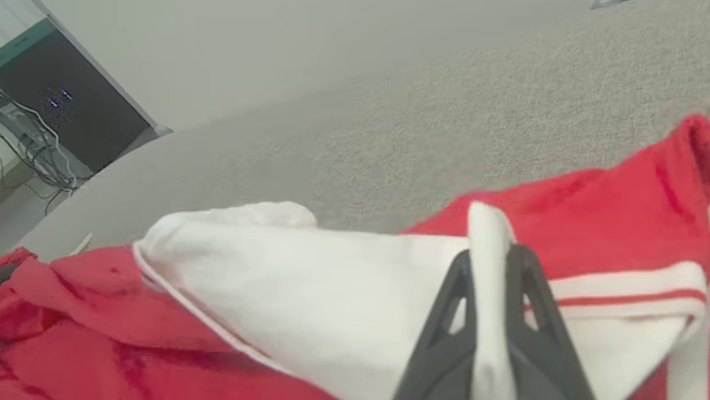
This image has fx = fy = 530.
- I'm trying to tell which is farther from the camera, the point at 677,93 or the white sleeve @ 302,299.
- That would be the point at 677,93.
- Next: the point at 272,5 or the point at 449,85, which is closer to the camera?
- The point at 449,85, I think.
- Does the camera see the point at 440,195 at a greater distance than the point at 397,23? (yes/no)
- No
- I need the actual distance from the point at 150,358 to the white sleeve @ 302,299, not the on-screen one.
- Approximately 13.1 centimeters.
- What distance is the point at 664,71 from the camera at?
- The depth is 20.9 centimeters.
